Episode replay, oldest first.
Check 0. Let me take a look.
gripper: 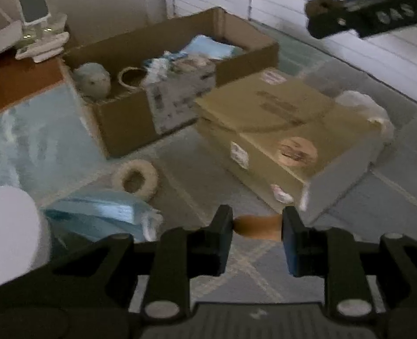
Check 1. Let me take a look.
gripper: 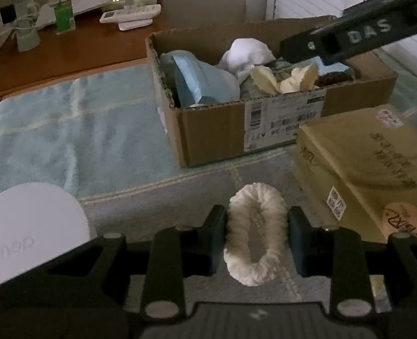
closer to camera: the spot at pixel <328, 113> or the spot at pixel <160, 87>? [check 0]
The spot at pixel <328, 113>.
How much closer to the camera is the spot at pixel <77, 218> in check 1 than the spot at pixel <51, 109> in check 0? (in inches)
8.5 inches.
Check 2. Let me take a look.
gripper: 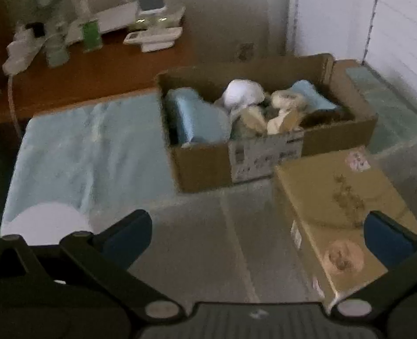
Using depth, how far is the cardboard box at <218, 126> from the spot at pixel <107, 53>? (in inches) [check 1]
15.9 inches.
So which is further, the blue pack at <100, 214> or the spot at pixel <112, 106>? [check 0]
The spot at pixel <112, 106>.
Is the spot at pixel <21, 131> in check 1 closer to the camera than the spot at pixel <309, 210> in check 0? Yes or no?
No.
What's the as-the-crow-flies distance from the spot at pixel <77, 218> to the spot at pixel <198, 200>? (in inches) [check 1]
4.5 inches.
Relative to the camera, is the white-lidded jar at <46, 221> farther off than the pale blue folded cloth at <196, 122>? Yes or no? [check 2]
No.
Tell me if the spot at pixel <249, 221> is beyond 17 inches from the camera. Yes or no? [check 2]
No.
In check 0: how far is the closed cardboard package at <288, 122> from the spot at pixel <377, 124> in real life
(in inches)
3.0 inches.
